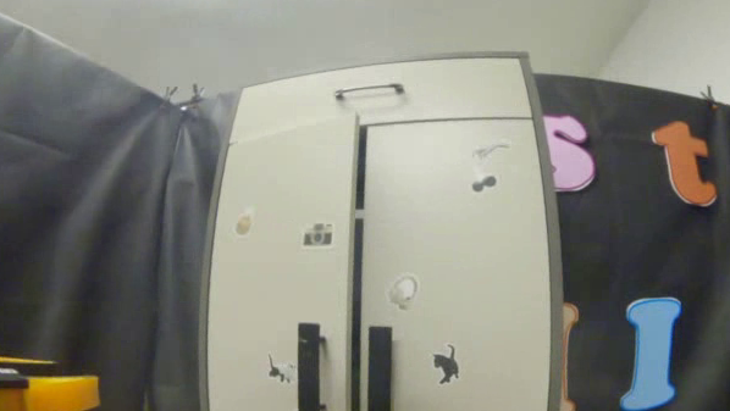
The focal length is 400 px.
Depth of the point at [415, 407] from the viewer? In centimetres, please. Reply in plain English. The estimated depth of the point at [415, 407] from the camera is 40.8 centimetres.
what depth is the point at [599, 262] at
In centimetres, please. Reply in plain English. Seen from the camera, the point at [599, 262] lies at a depth of 76.5 centimetres.
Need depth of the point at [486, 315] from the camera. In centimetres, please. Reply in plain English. From the lens, the point at [486, 315] is about 43.6 centimetres away.
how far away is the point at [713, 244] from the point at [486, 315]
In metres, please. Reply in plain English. Measured in 3D, the distance from the point at [486, 315] to the point at [713, 244] is 0.773 metres.
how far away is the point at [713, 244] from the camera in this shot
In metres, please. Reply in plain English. The camera sees the point at [713, 244] at a depth of 0.695 metres.
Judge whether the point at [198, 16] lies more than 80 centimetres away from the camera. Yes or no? yes
